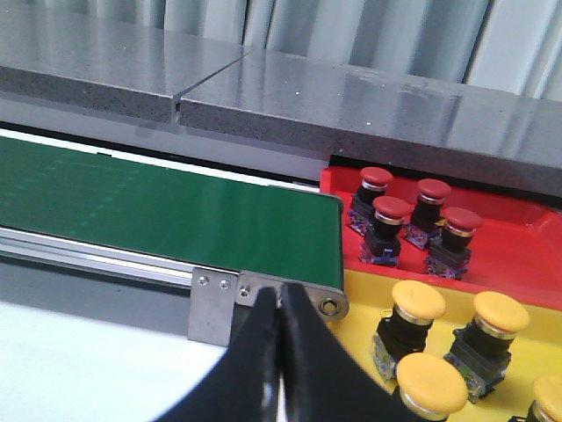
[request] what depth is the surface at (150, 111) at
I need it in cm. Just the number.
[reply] 60
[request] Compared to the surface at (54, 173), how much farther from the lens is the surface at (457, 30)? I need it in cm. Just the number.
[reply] 72
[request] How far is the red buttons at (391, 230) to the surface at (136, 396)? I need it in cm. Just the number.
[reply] 27
